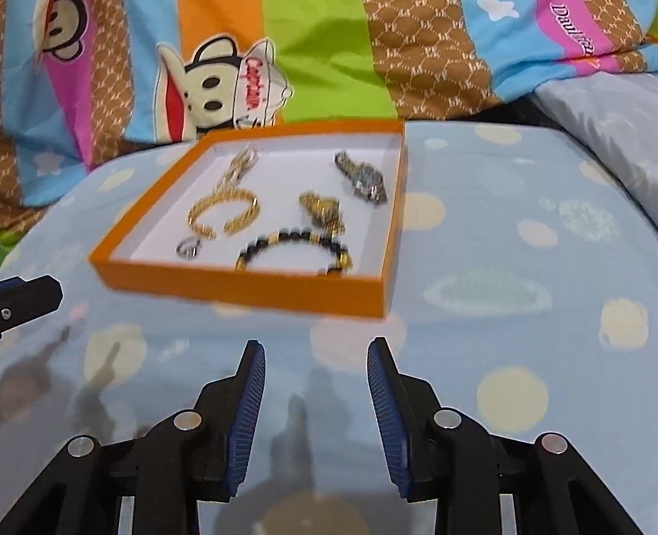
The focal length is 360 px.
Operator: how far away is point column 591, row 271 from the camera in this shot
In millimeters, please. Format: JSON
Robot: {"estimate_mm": 189}
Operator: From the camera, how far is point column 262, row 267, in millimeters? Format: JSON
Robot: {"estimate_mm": 237}
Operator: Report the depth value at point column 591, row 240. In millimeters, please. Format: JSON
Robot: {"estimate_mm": 208}
